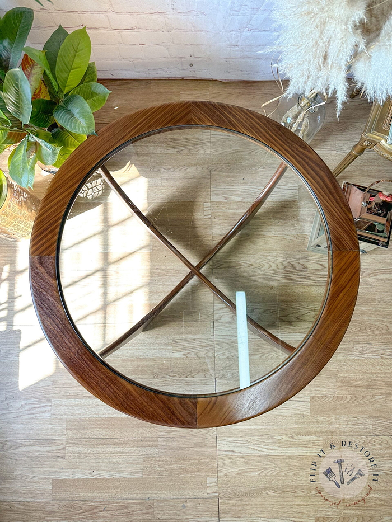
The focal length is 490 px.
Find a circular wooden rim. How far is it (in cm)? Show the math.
Location: (157, 399)
Endpoints: (38, 318), (354, 226)
Span in pixels = √((354 − 38)² + (318 − 226)²) = 329 px
Real span ≈ 79.8 cm
Distance from the camera = focal length × real span ÷ span in pixels = 490 × 79.8 ÷ 329 = 118.9 cm
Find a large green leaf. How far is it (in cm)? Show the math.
Location: (73, 59)
Endpoints: (64, 92), (83, 27)
Span in pixels = √((83 − 64)² + (92 − 27)²) = 68 px
Real span ≈ 17.4 cm
Distance from the camera = focal length × real span ÷ span in pixels = 490 × 17.4 ÷ 68 = 125.4 cm
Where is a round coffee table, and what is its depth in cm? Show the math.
Location: (195, 264)
Endpoints: (79, 381), (312, 150)
Span in pixels = √((312 − 79)² + (381 − 150)²) = 328 px
Real span ≈ 83.1 cm
Distance from the camera = focal length × real span ÷ span in pixels = 490 × 83.1 ÷ 328 = 124.1 cm
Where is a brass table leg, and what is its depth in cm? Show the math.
Location: (352, 156)
Endpoints: (332, 174), (370, 141)
Span in pixels = √((370 − 332)² + (174 − 141)²) = 50 px
Real span ≈ 16.6 cm
Distance from the camera = focal length × real span ÷ span in pixels = 490 × 16.6 ÷ 50 = 162.7 cm
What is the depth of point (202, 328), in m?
1.242
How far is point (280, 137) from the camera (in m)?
1.255
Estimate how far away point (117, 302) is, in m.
1.251
